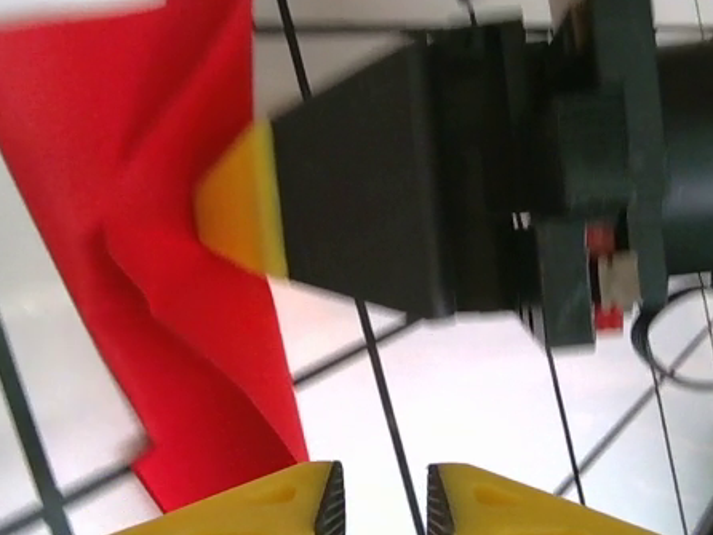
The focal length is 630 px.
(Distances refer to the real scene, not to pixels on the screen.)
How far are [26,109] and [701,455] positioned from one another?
40.8cm

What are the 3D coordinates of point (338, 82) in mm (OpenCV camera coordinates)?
(-4, -38, 130)

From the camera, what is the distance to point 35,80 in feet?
0.460

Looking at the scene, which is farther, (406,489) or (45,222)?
(406,489)

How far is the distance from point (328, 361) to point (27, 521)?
87mm

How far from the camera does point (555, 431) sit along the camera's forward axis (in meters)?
0.273

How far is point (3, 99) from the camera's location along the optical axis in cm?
13.6

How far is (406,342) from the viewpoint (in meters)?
0.214

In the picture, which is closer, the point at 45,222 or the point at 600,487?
the point at 45,222

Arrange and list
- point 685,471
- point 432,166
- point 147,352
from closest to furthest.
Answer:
point 432,166 → point 147,352 → point 685,471

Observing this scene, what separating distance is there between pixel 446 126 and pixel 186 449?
99 mm

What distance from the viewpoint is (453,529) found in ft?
0.235

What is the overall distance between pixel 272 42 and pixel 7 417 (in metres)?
0.121

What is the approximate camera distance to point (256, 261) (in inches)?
5.56

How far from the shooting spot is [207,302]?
163mm

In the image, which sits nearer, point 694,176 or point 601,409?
point 694,176

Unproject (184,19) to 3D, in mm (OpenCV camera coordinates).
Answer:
(-45, -65, 166)

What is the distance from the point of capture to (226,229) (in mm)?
150

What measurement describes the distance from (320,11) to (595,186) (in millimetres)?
129

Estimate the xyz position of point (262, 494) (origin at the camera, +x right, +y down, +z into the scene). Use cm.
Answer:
(-1.2, 2.8, 8.0)

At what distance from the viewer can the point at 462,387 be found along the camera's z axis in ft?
0.761

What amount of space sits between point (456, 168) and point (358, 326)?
0.080m

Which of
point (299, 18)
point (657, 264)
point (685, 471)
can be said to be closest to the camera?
point (657, 264)
